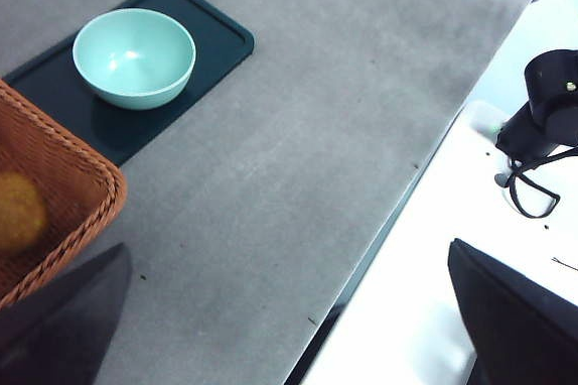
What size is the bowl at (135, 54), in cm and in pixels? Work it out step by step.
True span ~ 12.4 cm
Edges: (80, 30), (187, 83)
Span in pixels = sqrt((187 - 80)**2 + (83 - 30)**2) = 119 px
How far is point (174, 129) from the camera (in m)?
0.505
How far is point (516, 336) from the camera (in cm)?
9.1
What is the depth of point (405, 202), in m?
0.519
